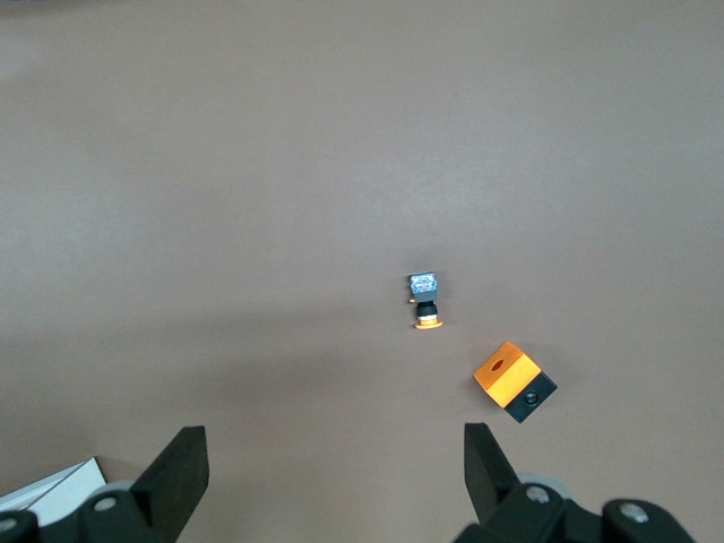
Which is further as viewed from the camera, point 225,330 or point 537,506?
point 225,330

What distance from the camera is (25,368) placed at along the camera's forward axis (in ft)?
2.15

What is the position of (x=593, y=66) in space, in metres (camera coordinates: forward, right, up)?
(0.607, 0.320, 0.290)

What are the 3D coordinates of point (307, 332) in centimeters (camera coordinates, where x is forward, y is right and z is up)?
(64.4, -8.4, -8.6)

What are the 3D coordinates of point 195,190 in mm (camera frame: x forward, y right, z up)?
(631, -245, 120)

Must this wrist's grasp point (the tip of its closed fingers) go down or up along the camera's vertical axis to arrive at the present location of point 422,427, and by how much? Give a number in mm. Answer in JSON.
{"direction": "down", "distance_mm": 170}

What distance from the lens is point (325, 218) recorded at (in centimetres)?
63.1

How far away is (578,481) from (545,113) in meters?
0.55

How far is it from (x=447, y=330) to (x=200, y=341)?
1.196 ft

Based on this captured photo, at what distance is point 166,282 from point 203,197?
136 mm

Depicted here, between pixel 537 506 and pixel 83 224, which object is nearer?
pixel 537 506

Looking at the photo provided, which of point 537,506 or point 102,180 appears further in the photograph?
point 102,180

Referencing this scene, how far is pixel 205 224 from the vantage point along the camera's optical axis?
2.083 feet

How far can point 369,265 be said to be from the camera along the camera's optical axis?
63.5cm

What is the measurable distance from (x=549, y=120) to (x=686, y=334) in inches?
14.62

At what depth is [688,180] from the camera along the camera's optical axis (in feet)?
2.03

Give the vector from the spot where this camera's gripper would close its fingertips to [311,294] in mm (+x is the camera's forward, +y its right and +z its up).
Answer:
(476, -66, 28)

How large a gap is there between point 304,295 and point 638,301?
48.6 centimetres

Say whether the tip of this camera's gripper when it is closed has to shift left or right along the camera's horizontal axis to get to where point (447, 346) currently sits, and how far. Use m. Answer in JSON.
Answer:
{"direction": "right", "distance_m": 0.132}

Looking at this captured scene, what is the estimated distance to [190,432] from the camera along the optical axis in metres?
0.14

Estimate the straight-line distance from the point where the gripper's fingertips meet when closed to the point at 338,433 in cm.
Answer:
52.5

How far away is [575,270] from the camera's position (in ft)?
2.07

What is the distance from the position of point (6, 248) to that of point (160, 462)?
0.71m

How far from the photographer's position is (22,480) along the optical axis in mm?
668

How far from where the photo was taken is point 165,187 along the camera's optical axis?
632mm
